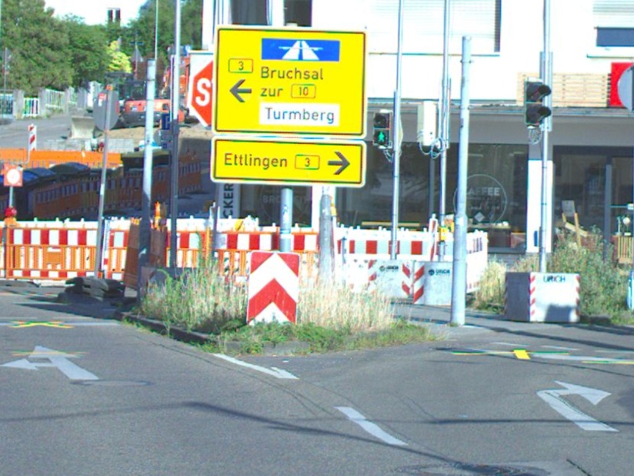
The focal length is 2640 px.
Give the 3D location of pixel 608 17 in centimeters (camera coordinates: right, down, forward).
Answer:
(541, -407, 4884)

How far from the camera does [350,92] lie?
2924cm

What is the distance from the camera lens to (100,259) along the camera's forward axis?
45513mm

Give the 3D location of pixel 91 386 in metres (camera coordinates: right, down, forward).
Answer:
(-1.82, 1.19, 21.37)

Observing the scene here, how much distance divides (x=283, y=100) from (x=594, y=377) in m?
7.06

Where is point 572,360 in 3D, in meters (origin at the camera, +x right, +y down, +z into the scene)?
(2.49, 1.18, 25.59)

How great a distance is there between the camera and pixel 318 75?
95.9 feet

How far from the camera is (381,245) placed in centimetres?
4585

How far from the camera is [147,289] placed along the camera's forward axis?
38320mm

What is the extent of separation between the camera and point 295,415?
18871mm

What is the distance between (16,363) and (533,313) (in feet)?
34.0

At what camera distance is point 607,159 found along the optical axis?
5349 cm

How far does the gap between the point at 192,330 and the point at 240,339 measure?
0.58 m

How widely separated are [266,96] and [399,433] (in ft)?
39.3

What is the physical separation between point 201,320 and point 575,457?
14019mm

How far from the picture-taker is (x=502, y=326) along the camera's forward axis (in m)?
31.1

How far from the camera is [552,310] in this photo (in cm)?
3268
